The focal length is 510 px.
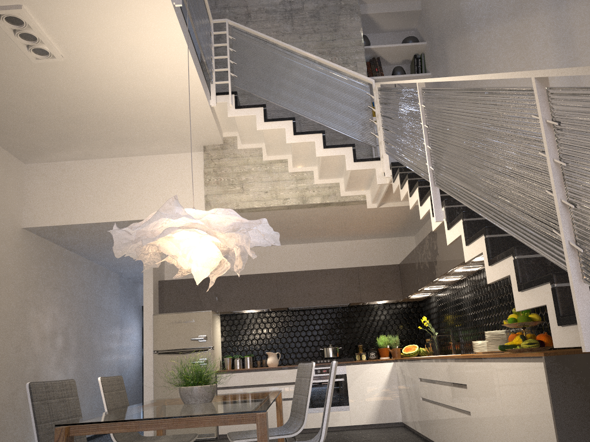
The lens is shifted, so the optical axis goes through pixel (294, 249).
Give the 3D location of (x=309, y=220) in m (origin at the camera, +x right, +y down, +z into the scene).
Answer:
(0.18, -0.37, 6.69)

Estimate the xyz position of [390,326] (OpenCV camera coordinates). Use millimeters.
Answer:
(1441, 1166, 7662)

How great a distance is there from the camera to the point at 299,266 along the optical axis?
7.89 m

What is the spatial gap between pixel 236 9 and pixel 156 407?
5.31 meters

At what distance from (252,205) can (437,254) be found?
85.0 inches

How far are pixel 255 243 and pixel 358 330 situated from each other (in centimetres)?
439

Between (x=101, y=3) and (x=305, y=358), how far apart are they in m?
5.40

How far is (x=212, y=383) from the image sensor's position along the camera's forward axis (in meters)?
3.23

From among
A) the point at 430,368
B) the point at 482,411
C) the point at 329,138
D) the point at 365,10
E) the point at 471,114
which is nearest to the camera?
the point at 471,114

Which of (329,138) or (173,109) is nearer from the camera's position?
(173,109)

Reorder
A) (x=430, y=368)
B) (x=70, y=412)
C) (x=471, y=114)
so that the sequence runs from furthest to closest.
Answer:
1. (x=430, y=368)
2. (x=70, y=412)
3. (x=471, y=114)

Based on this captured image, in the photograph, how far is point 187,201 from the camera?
6178mm

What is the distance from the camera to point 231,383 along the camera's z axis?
6944 millimetres

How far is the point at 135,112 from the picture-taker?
5.25 m

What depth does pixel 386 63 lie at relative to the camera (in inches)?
274

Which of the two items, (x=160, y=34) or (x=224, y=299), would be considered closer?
(x=160, y=34)

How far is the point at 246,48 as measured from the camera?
541 centimetres

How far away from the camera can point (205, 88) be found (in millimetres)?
5030

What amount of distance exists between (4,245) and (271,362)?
148 inches

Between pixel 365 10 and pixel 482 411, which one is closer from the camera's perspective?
pixel 482 411

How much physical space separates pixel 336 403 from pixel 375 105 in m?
3.92

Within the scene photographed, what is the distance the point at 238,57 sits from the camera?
5389 millimetres

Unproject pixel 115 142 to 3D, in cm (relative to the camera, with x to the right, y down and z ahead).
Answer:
(-208, -123, 590)
